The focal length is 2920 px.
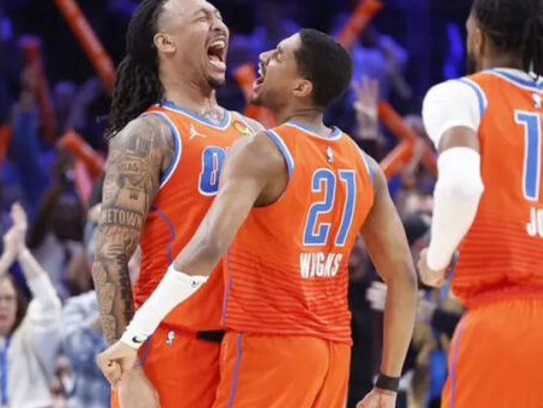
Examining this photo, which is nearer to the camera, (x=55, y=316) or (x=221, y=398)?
(x=221, y=398)

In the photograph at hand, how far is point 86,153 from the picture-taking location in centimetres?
1947

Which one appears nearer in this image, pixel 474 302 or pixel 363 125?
pixel 474 302

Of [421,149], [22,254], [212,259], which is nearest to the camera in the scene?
[212,259]

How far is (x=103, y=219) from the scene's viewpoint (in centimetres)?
900

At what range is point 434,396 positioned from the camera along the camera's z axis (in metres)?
15.1

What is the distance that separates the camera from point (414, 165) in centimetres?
1822

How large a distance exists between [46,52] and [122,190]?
56.3 feet

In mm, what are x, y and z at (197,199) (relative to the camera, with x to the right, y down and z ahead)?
(-229, -15, 9085)

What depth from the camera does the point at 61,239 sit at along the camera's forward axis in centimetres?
1961

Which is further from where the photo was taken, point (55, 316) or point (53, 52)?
point (53, 52)

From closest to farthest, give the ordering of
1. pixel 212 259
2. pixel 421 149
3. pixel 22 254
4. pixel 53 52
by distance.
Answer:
pixel 212 259, pixel 22 254, pixel 421 149, pixel 53 52

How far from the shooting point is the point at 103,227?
29.4ft

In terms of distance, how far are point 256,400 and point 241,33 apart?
1635cm

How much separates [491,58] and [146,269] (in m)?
1.29

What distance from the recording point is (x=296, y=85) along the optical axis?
29.5 ft

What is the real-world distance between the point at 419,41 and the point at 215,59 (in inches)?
538

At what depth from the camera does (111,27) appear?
2447cm

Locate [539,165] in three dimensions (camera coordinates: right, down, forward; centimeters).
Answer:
(83, -12, 901)

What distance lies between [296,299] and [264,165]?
1.55 ft

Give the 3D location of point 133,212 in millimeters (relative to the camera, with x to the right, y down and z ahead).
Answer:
(-421, 26, 8933)

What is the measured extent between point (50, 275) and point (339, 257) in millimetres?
10723

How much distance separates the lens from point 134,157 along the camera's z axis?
8.96 meters
